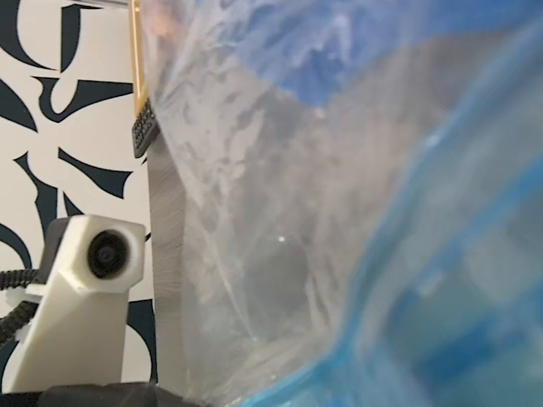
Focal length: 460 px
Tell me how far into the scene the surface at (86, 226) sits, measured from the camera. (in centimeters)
21.5 cm.
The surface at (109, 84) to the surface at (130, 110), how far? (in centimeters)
5.1 cm.
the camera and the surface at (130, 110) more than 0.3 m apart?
Yes.
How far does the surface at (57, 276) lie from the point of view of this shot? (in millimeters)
216 mm.
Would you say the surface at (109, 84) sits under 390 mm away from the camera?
No.
